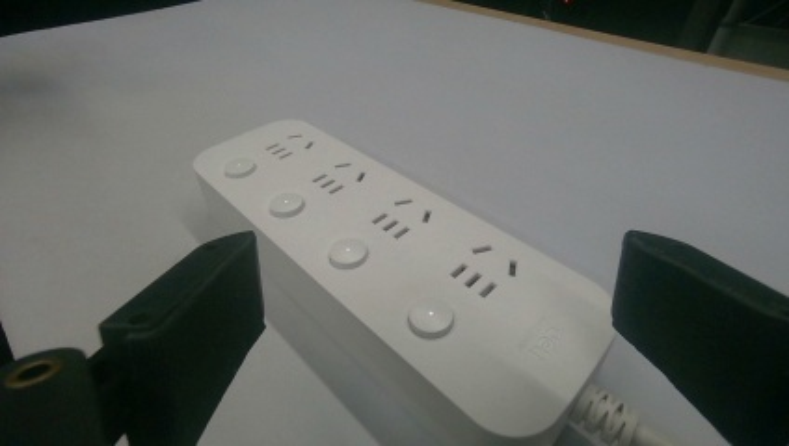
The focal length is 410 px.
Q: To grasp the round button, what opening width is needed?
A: 1.4 centimetres
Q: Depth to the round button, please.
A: 13.0 centimetres
